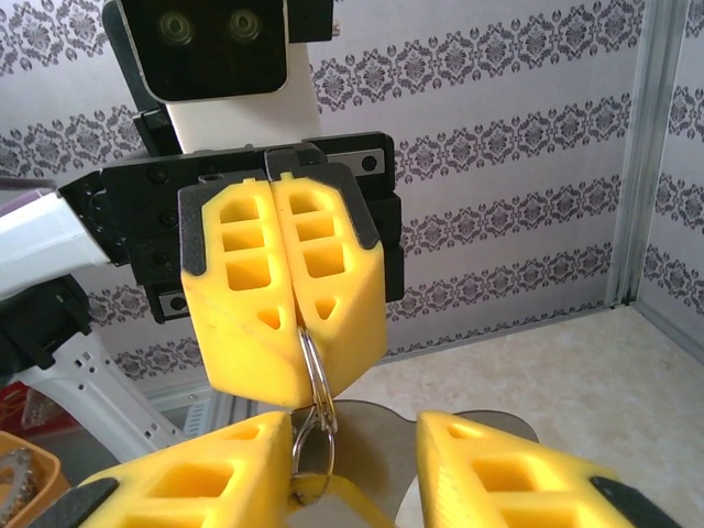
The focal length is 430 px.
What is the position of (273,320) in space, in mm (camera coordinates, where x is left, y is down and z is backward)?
(18, 12, -100)

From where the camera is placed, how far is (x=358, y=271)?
10.7 cm

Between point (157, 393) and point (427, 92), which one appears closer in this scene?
point (427, 92)

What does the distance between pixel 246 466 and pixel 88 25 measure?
66.8cm

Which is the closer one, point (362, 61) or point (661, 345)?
point (362, 61)

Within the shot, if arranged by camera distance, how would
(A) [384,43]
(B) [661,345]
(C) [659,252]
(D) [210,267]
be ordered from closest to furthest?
(D) [210,267], (A) [384,43], (B) [661,345], (C) [659,252]

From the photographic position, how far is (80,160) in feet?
2.039

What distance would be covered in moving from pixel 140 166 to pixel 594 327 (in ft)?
2.689

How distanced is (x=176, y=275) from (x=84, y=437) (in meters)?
0.790

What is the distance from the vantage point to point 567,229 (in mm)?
788

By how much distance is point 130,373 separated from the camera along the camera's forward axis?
82.0cm

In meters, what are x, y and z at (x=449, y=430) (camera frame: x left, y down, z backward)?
(-0.018, 0.030, -0.081)

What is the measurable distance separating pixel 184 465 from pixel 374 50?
25.00 inches

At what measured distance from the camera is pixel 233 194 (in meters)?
0.124

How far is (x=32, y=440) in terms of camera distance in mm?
780

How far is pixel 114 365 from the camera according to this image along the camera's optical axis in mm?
450

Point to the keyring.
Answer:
(317,380)

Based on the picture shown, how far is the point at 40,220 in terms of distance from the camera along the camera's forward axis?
28.1 cm
